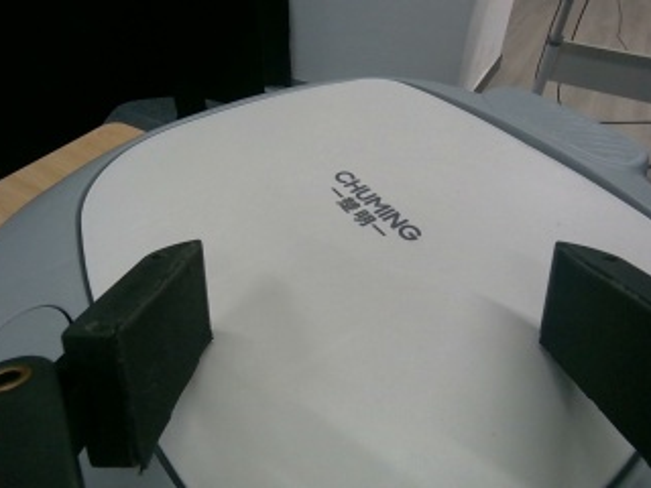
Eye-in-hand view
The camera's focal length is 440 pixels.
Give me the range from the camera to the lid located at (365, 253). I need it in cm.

13.0 cm.

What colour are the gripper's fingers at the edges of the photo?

The gripper's fingers are black.

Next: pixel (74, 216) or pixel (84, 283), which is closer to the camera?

Pixel (84, 283).

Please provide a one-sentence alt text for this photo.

Two dark gripper fingers are positioned above a smooth, pale panel with rounded corners that bears a printed brand name.

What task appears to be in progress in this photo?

An open gripper appears to be positioned over a pale, branded panel, although the exact task is not clear.

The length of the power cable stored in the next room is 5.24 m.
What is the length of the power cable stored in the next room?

5.24 m

